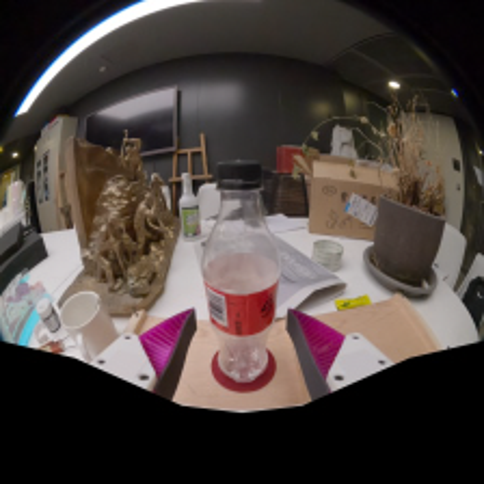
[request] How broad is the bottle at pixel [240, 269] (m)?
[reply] 0.055
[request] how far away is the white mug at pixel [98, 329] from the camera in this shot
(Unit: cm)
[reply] 17.8
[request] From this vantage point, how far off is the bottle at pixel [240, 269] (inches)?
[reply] 4.8
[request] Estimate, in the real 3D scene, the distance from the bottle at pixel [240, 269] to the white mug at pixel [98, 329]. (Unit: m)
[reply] 0.232
